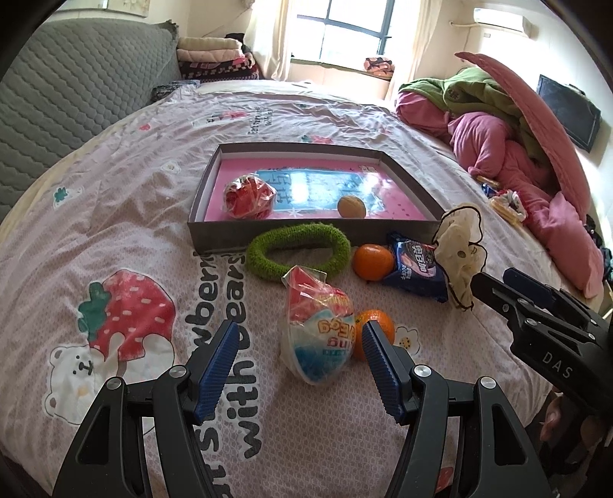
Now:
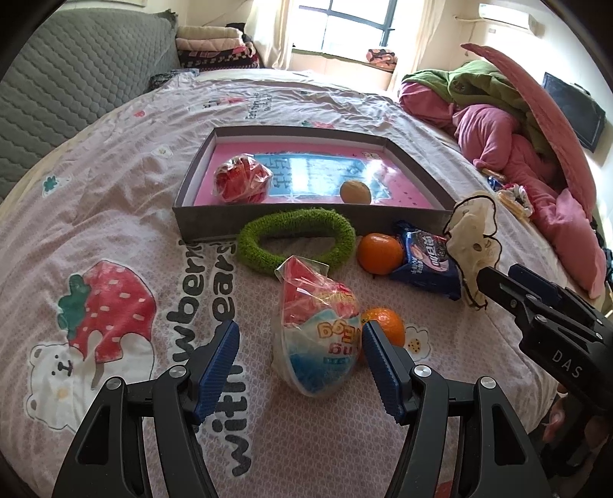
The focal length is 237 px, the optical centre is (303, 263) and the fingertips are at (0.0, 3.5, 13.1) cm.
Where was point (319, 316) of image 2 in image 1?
[319, 315]
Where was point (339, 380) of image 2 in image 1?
[336, 370]
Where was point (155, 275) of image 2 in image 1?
[173, 283]
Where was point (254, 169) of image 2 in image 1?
[260, 189]
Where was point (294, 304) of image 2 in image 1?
[298, 305]
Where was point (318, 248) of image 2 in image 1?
[318, 258]
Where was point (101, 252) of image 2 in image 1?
[119, 262]
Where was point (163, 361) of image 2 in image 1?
[182, 358]
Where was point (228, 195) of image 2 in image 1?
[238, 212]
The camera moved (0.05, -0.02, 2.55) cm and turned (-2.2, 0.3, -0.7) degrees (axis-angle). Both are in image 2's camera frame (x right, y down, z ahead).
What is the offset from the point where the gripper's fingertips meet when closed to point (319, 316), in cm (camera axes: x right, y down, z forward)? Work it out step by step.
Same point in image 1: (319, 315)
Lens distortion: small
Without the rotation = (319, 315) rotated by (2.2, -0.3, 0.7) degrees = (317, 306)
Disparity in y = 306 - 316 = -10 px
Pixels from centre = 306 - 263 = 43 px
Depth = (focal length * move down - pixels from centre * move ahead) / disparity = (237 * (-0.02) - 43 * 2.55) / (-10) = (-4.74 - 109.65) / (-10) = -114.39 / (-10) = 11.4 cm
Right of the camera = (x - centre x) * depth / focal length = (319 - 303) * 11.4 / 237 = 0.8 cm
Down from the camera = (y - centre y) * depth / focal length = (316 - 263) * 11.4 / 237 = 2.5 cm
From the fingertips = (right, down, depth) - fingertips = (0.8, 2.5, 11.4) - (0.0, 3.5, 13.1) = (0.8, -1.0, -1.7) cm
Is that point where the fingertips would close? maybe
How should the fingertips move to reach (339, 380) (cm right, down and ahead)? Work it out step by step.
Same point in image 1: (336, 370)
Lens distortion: too large to triangulate
Depth: about 11.3 cm
Right of the camera: about 1.9 cm
Down from the camera: about 6.2 cm
From the fingertips = (right, down, depth) - fingertips = (1.9, 6.2, 11.3) - (0.0, 3.5, 13.1) = (1.9, 2.7, -1.8) cm
Is that point where the fingertips would close? no
